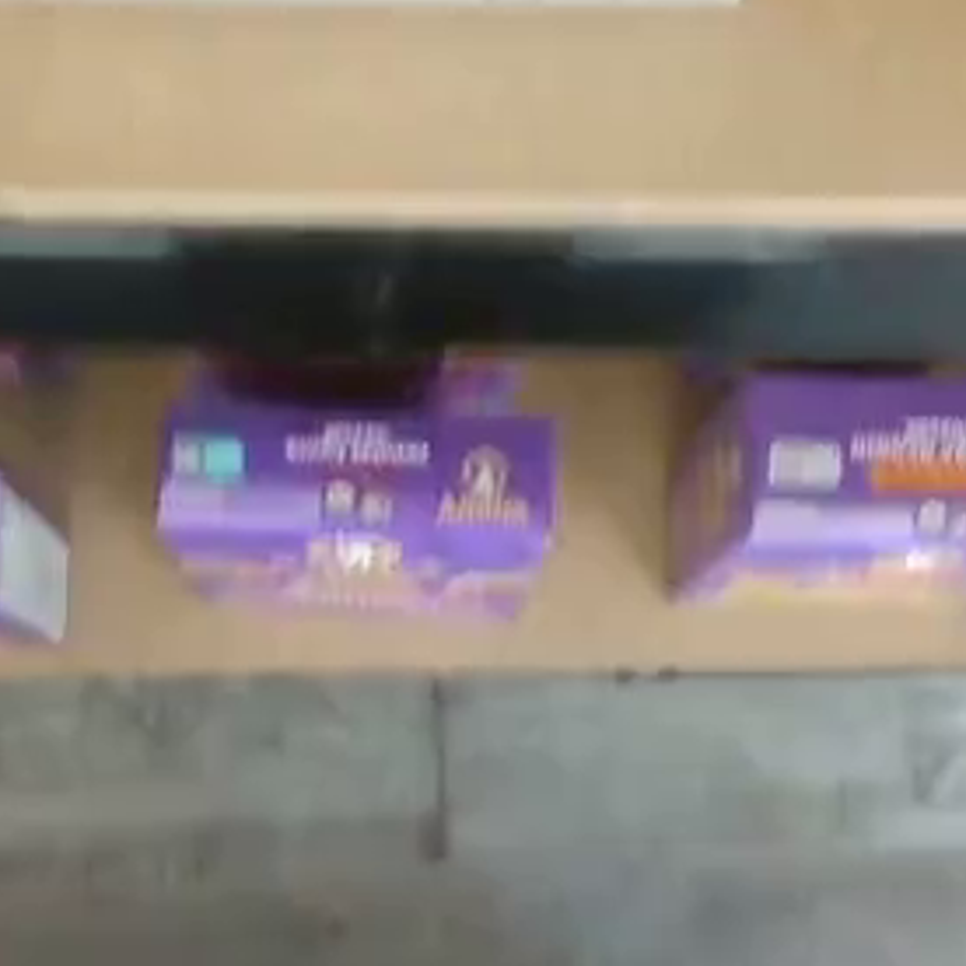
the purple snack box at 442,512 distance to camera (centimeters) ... 74
